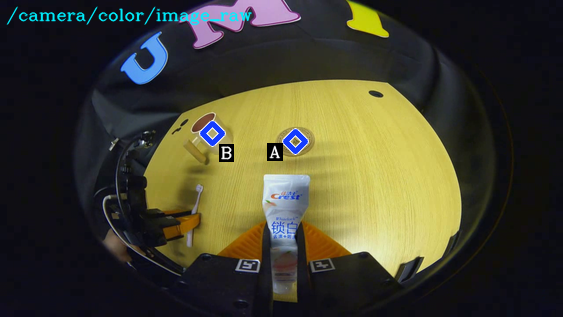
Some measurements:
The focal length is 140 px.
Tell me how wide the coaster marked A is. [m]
The coaster marked A: about 0.090 metres.
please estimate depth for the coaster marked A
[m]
It's about 0.324 metres away.
